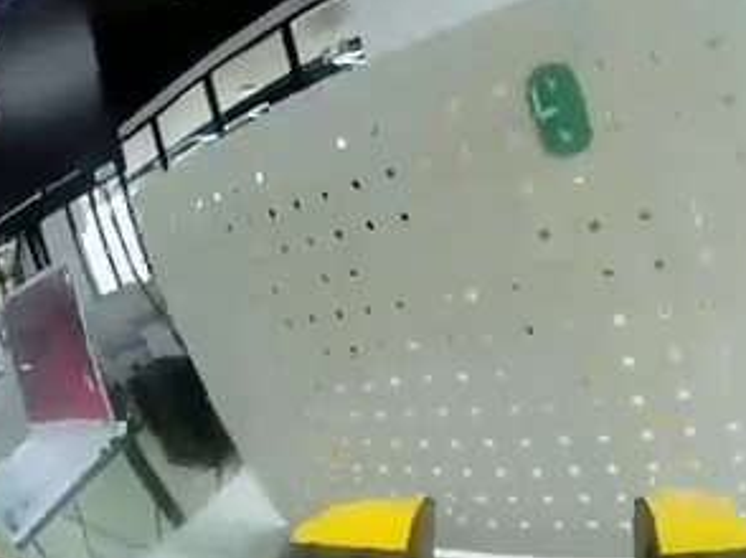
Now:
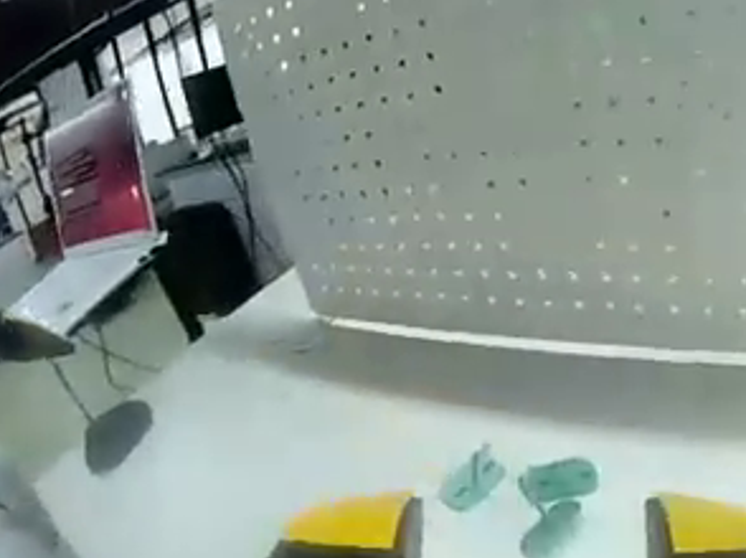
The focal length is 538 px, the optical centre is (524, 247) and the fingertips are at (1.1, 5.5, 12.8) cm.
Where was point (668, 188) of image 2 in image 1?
[649, 380]
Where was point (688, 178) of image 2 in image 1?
[664, 360]
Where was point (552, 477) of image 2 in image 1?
out of view
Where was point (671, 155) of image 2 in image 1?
[644, 338]
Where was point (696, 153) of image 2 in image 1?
[670, 334]
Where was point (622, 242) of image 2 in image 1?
[602, 432]
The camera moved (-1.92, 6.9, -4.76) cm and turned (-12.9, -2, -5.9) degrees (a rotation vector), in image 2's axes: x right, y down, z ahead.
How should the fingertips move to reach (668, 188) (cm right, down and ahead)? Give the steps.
Same point in image 1: (649, 380)
Lens distortion: too large to triangulate
Estimated depth ≈ 34.4 cm
Right of the camera ≈ 9.5 cm
Down from the camera ≈ -3.9 cm
Offset = (right, down, depth) − fingertips = (9.5, -3.9, 34.4) − (1.1, 5.5, 12.8) = (8.4, -9.4, 21.6) cm
Would closing now pinch that exact spot? no
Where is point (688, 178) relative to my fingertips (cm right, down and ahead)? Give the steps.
Same point in image 1: (664, 360)
Lens distortion: too large to triangulate
Estimated depth ≈ 33.5 cm
Right of the camera ≈ 10.6 cm
Down from the camera ≈ -4.5 cm
Offset = (right, down, depth) − fingertips = (10.6, -4.5, 33.5) − (1.1, 5.5, 12.8) = (9.5, -10.0, 20.7) cm
Would closing now pinch that exact spot? no
